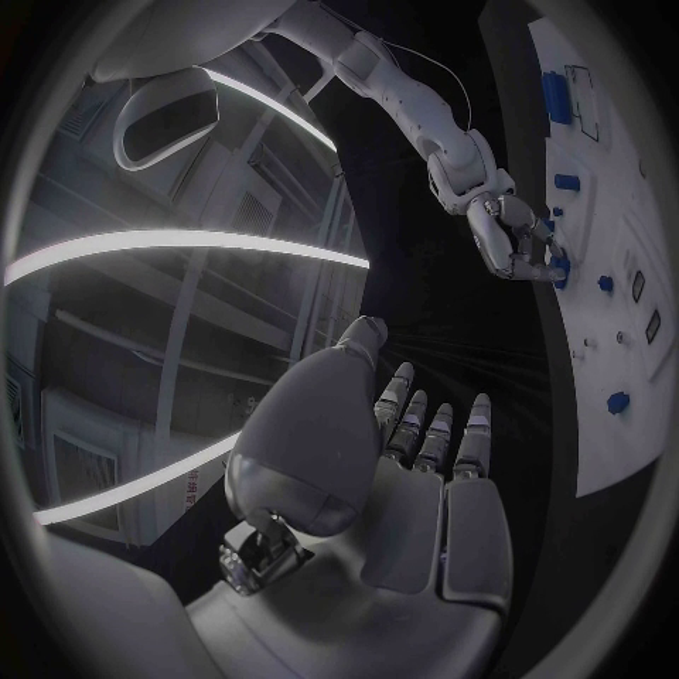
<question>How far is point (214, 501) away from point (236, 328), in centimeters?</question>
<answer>169.5 cm</answer>
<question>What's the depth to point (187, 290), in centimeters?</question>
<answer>159.6 cm</answer>
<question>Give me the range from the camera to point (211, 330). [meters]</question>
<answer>2.013 m</answer>
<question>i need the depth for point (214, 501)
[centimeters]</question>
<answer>61.9 cm</answer>
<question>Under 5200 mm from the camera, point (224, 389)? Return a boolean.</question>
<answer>true</answer>
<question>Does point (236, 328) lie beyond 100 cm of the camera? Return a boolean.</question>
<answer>true</answer>
